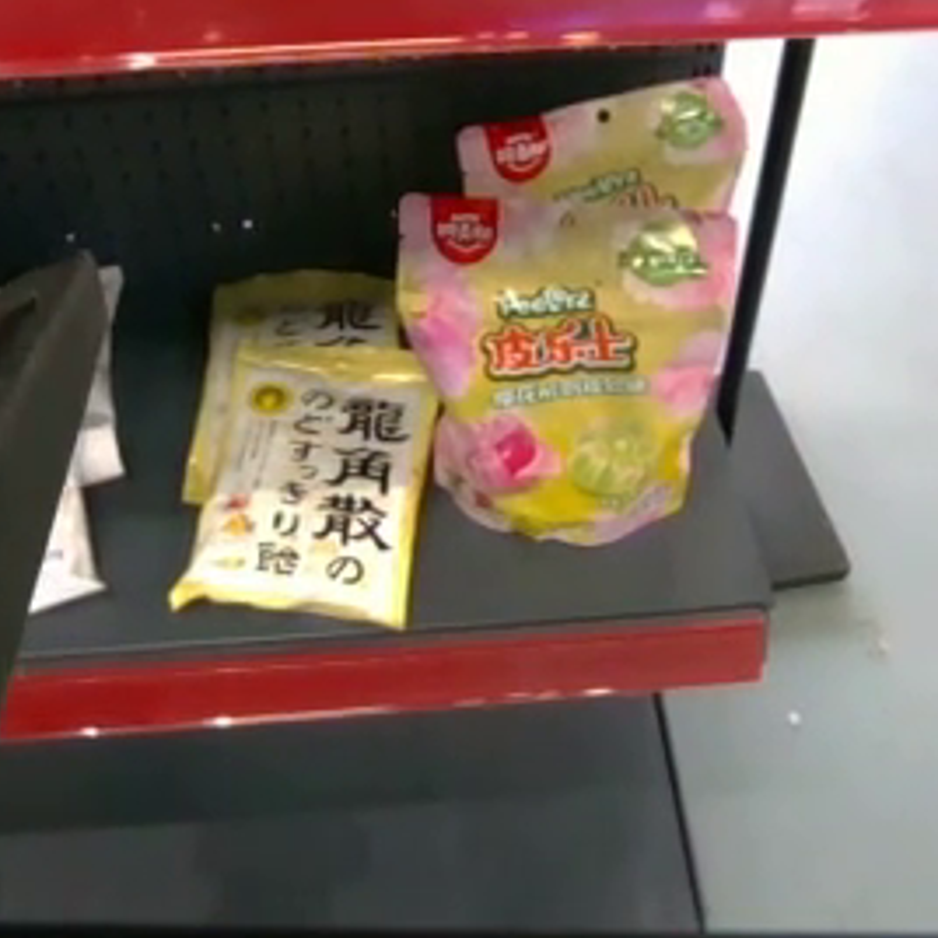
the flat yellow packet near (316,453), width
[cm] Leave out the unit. 11.7
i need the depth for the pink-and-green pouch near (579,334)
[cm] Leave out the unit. 59.2
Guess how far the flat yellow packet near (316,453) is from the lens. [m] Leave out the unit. 0.683
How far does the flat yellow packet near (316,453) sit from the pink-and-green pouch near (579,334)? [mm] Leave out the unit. 186
